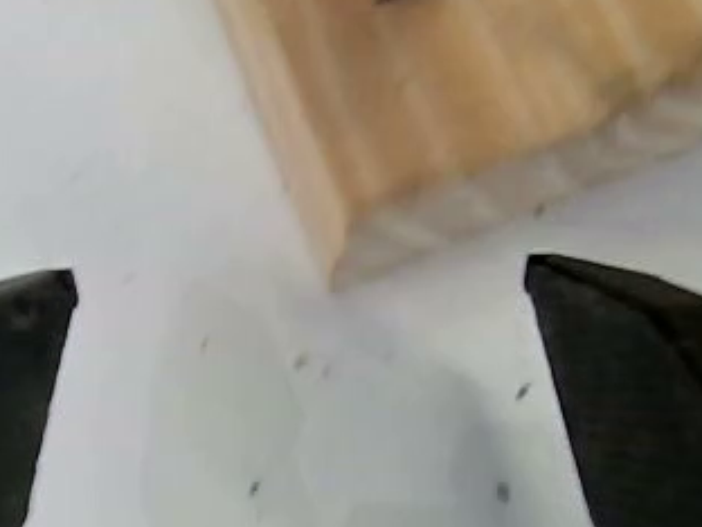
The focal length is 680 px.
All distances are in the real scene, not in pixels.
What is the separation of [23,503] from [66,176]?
0.068 metres

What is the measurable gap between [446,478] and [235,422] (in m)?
0.037

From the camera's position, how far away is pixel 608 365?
0.272 feet

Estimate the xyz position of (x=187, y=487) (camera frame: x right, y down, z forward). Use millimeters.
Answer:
(-28, 38, 113)

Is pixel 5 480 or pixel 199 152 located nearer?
pixel 5 480

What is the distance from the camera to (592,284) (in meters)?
0.087

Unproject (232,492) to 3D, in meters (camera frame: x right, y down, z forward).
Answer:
(-0.020, 0.039, 0.114)

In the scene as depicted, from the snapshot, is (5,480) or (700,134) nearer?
(5,480)

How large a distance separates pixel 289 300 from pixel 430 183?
0.039 metres

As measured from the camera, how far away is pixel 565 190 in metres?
0.128

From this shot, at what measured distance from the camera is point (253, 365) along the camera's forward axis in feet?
0.398

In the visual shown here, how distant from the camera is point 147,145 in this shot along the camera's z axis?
0.429ft

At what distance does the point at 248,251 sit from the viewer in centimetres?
12.7

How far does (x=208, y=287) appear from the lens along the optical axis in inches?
4.89

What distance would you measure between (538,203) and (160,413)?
7.7cm

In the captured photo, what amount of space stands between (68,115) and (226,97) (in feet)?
0.106

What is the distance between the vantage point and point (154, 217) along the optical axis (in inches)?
4.99

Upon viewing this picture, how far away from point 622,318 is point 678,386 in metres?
0.011

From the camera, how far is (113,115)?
0.132 meters

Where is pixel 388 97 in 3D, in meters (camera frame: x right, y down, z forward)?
(0.005, -0.024, 0.102)
